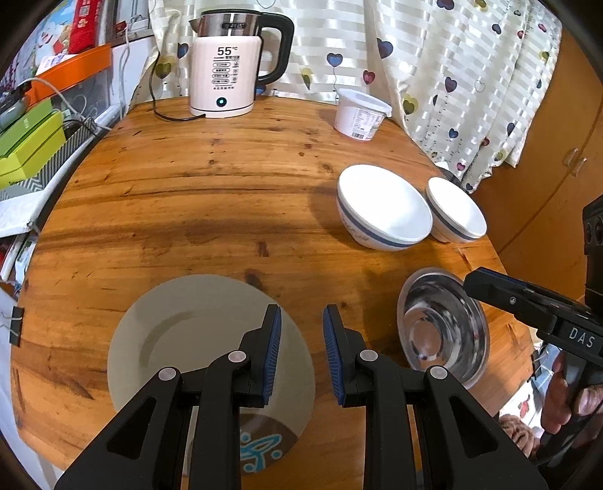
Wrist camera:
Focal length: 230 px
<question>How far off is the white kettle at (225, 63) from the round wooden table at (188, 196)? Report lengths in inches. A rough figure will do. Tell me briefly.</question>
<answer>Close to 11 inches.</answer>
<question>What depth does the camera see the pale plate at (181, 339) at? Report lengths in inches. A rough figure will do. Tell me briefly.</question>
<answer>Roughly 6 inches from the viewpoint.</answer>
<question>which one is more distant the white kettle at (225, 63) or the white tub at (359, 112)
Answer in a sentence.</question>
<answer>The white tub lies farther out.</answer>
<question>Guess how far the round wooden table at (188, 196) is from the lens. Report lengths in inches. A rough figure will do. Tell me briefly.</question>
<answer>About 10 inches from the camera.</answer>
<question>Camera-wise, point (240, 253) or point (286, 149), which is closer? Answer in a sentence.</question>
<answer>That would be point (240, 253).</answer>
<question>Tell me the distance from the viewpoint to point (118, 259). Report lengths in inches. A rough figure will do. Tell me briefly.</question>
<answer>Somewhere near 7 inches.</answer>
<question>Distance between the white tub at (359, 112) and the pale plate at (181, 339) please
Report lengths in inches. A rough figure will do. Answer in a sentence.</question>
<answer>It comes to 18 inches.</answer>
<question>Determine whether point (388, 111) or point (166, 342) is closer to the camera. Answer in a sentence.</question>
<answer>That would be point (166, 342).</answer>
